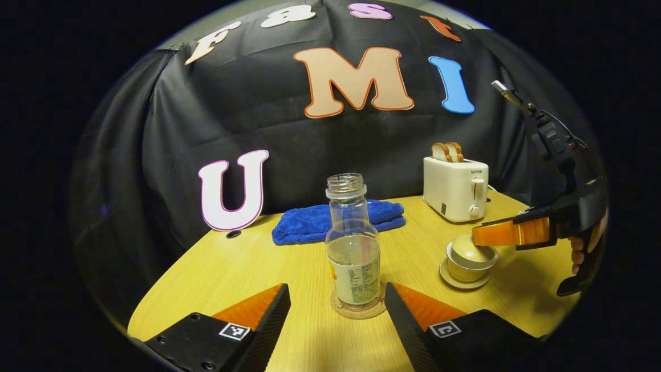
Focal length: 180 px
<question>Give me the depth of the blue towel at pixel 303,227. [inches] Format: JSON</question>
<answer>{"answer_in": 17.0}</answer>
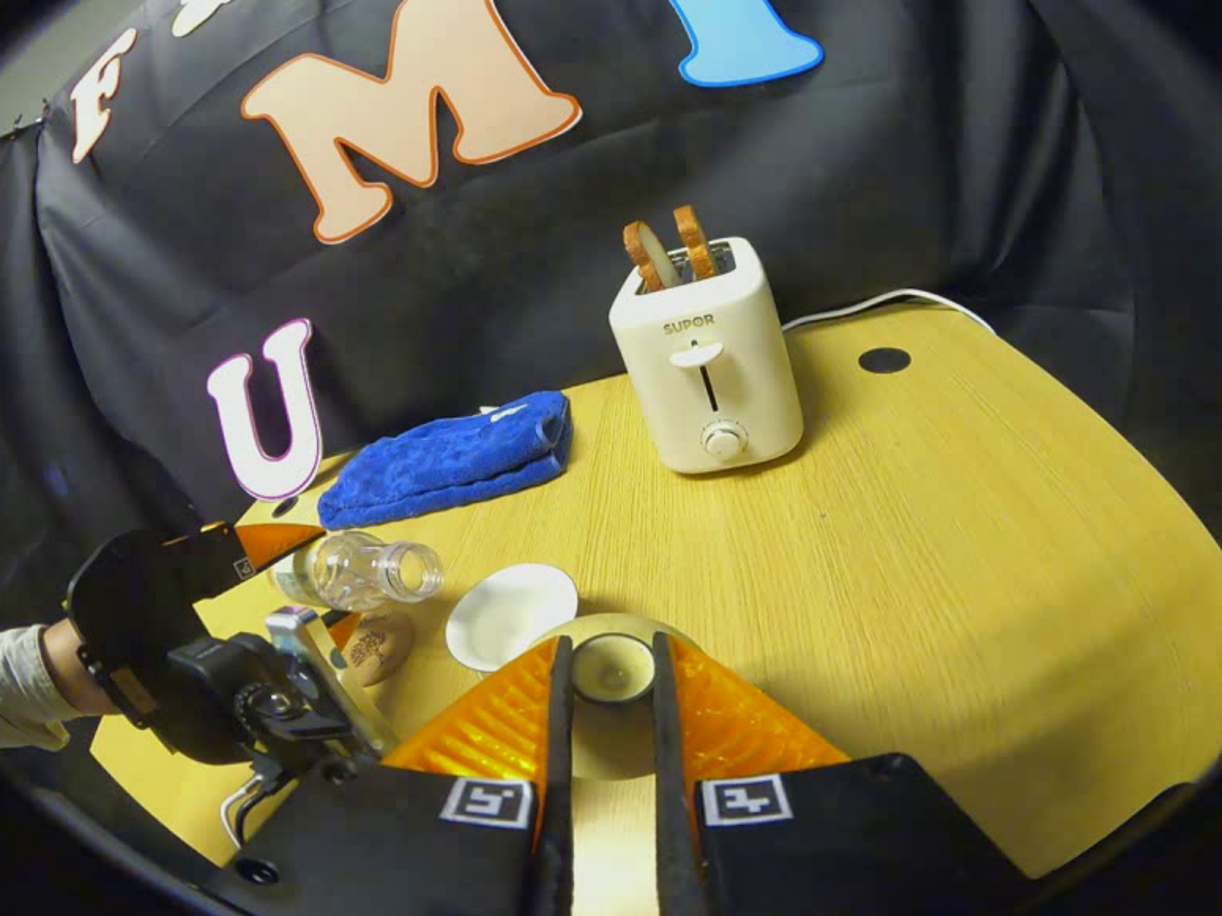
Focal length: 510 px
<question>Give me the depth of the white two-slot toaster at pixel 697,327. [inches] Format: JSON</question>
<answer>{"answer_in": 13.7}</answer>
